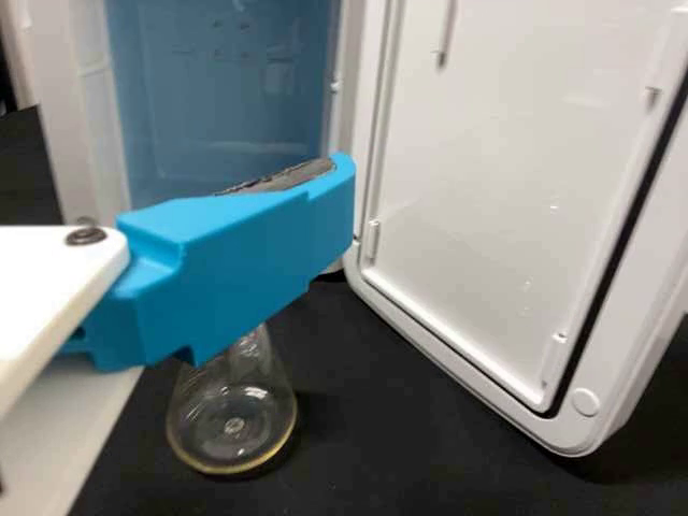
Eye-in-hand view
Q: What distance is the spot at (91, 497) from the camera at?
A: It's roughly 28 cm from the lens.
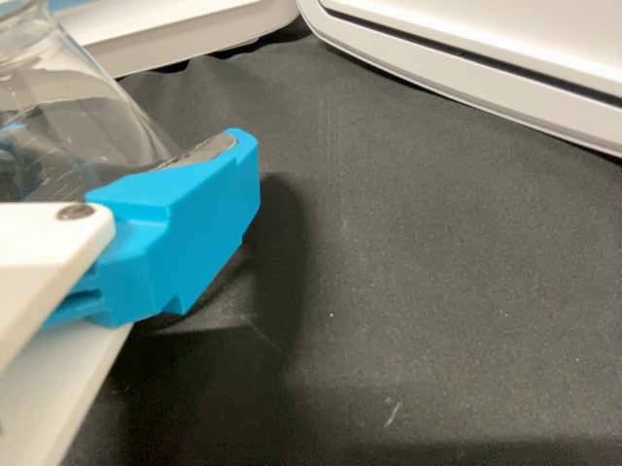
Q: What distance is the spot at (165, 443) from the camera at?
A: It's roughly 14 cm from the lens.
